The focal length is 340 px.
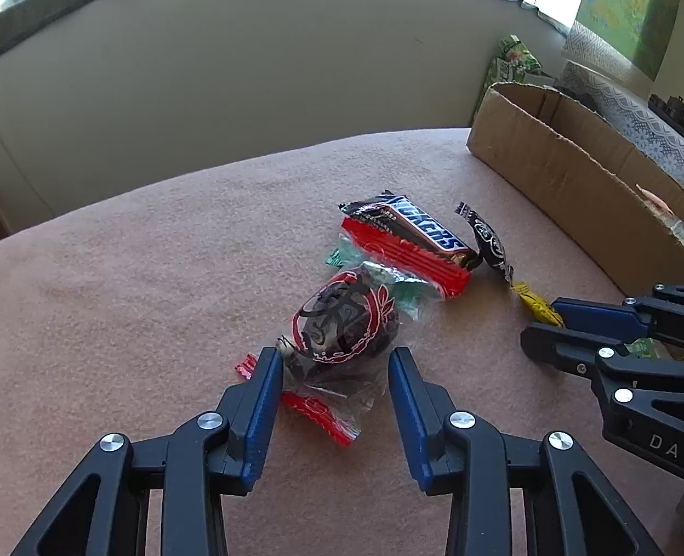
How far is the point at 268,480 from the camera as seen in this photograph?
104 mm

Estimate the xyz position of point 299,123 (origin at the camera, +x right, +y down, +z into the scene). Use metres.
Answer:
(-0.086, -0.315, 0.636)

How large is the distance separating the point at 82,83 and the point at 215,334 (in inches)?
20.92

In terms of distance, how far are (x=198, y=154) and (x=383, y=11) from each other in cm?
46.6

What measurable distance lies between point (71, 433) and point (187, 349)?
2.71 inches

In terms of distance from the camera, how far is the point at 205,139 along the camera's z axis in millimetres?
556

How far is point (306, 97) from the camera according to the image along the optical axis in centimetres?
59.6

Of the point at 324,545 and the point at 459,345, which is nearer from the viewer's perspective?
the point at 324,545

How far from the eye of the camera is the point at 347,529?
0.096m

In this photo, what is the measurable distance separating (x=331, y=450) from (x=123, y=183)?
62.3cm

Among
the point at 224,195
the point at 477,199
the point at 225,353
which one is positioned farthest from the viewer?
the point at 477,199

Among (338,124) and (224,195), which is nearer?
(224,195)

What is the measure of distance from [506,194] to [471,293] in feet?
0.361

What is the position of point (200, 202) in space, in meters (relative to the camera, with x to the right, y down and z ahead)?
(-0.085, -0.045, 0.187)

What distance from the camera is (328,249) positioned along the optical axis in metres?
0.176

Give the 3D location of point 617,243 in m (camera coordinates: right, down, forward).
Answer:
(0.186, -0.022, 0.170)

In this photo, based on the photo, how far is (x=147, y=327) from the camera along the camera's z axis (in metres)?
0.134

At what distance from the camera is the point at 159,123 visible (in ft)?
1.581

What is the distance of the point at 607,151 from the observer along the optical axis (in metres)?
0.262

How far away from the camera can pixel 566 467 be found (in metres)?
0.055

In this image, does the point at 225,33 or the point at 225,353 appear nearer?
the point at 225,353

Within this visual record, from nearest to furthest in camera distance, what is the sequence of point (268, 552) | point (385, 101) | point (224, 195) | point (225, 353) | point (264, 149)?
point (268, 552) < point (225, 353) < point (224, 195) < point (264, 149) < point (385, 101)

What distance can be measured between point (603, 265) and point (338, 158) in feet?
0.684
